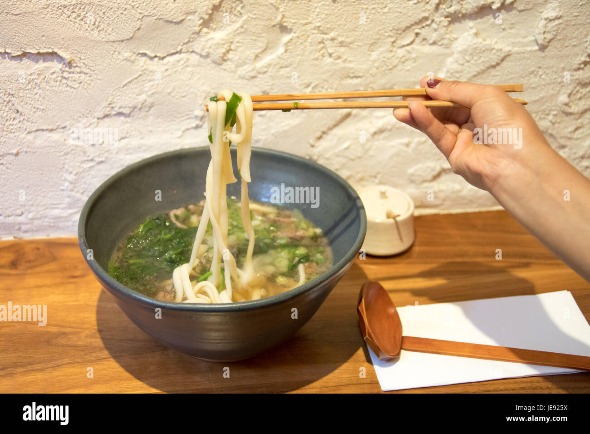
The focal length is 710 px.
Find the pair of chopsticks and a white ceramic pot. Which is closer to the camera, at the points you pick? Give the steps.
Pair of chopsticks: pixel (359, 103), depth ≈ 50.3 cm
White ceramic pot: pixel (387, 220), depth ≈ 61.3 cm
Depths: 50.3 < 61.3
Closer: pair of chopsticks
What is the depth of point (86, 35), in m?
0.56
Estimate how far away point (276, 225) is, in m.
0.59
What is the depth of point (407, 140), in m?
0.65
